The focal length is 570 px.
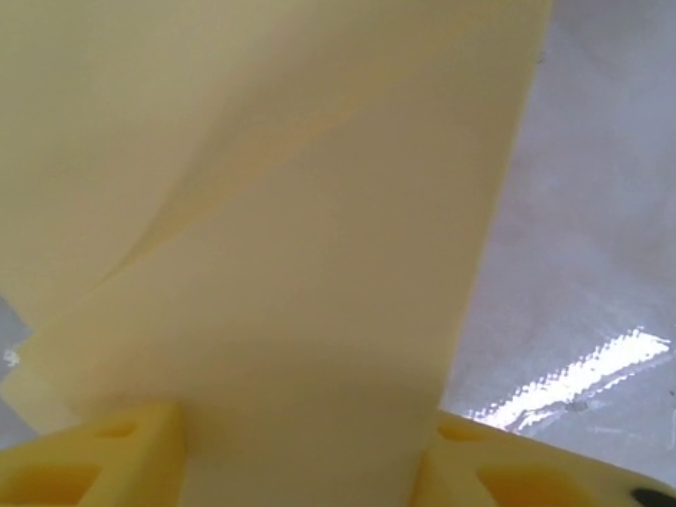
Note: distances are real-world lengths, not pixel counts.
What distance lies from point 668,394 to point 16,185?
0.14 metres

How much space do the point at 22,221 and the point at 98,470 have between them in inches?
2.22

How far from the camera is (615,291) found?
0.12m

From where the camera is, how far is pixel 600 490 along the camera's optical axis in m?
0.07

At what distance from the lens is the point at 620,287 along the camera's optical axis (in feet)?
0.39

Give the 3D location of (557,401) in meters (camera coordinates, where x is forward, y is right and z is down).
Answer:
(0.120, 0.044, 0.030)

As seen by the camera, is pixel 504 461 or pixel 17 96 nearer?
pixel 504 461

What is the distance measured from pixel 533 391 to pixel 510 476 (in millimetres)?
48

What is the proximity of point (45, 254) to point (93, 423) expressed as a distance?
0.04 metres

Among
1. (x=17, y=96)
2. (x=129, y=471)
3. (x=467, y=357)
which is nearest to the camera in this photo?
(x=129, y=471)

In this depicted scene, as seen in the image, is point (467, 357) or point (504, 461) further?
point (467, 357)

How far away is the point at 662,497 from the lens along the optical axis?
6.8cm

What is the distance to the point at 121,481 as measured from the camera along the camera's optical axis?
6.4 cm

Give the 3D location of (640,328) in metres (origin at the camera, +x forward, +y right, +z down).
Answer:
(0.120, 0.061, 0.015)

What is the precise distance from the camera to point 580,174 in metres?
0.12

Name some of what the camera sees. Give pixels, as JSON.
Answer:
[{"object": "paper", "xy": [267, 163]}]

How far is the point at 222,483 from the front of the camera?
0.316 feet

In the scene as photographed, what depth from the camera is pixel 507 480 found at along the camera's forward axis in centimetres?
7.5
